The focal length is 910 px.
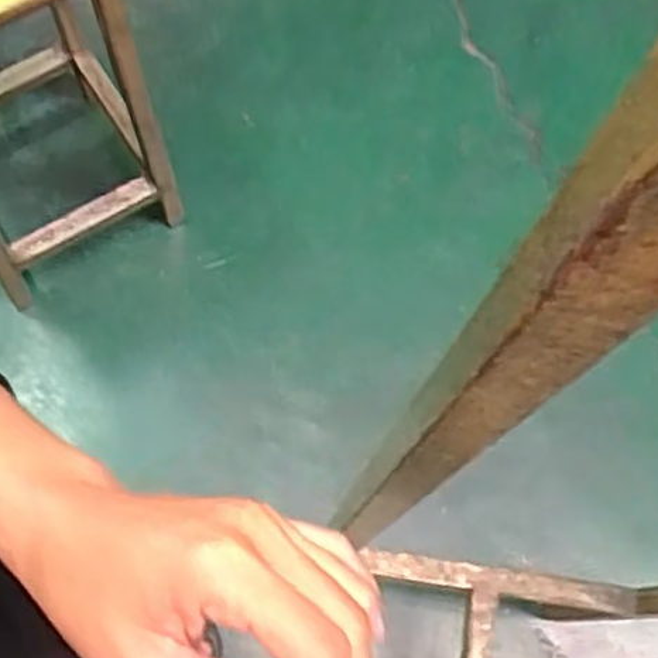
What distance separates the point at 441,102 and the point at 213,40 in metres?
0.47

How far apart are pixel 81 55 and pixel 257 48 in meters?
0.43

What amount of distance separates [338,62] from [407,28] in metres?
0.15

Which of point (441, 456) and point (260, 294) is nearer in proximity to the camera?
point (441, 456)

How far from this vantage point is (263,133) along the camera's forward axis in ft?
5.54

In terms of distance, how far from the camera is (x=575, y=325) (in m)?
0.24

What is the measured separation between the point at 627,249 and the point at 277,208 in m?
1.45

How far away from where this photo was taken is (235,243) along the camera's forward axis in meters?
1.59

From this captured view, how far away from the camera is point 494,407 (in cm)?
33.0

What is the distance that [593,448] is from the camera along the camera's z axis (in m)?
1.43

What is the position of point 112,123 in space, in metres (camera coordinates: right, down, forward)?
(-0.375, -0.354, 1.582)

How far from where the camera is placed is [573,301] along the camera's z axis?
22.8 centimetres

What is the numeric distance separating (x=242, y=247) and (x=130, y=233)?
0.19 m

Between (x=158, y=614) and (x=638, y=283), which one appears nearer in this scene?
(x=638, y=283)

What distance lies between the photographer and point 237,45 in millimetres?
1801

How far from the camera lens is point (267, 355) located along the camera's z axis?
62.94 inches

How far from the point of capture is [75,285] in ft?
5.03

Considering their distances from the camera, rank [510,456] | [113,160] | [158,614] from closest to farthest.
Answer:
[158,614]
[510,456]
[113,160]

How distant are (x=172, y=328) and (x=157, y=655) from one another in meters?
1.34

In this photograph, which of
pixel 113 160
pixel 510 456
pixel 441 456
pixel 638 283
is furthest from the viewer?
pixel 113 160

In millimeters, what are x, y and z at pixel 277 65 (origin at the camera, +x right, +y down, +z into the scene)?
(-100, -503, 1774)

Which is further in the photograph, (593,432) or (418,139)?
(418,139)

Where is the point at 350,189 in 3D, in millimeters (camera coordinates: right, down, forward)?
(38, -245, 1633)
